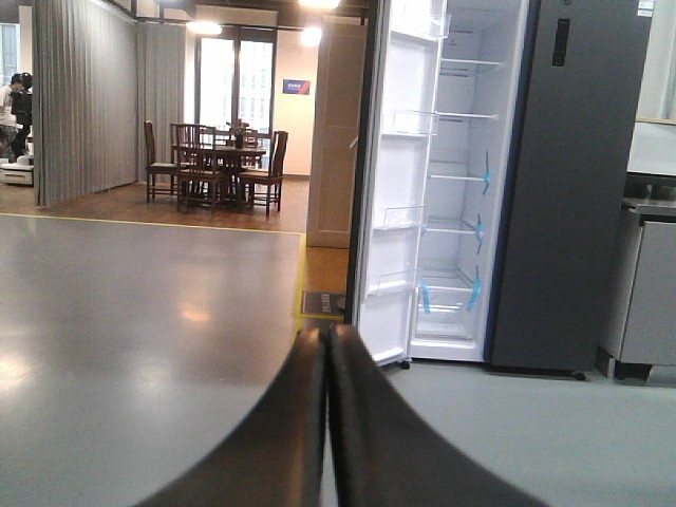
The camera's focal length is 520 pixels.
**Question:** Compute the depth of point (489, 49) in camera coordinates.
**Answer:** 245.2cm.

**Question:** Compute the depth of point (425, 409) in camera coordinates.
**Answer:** 197.8cm.

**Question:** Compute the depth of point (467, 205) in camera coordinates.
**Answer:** 264.1cm.

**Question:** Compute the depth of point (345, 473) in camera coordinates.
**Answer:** 6.9cm.

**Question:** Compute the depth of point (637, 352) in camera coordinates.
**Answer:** 232.2cm.

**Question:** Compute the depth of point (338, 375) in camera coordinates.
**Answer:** 9.3cm.

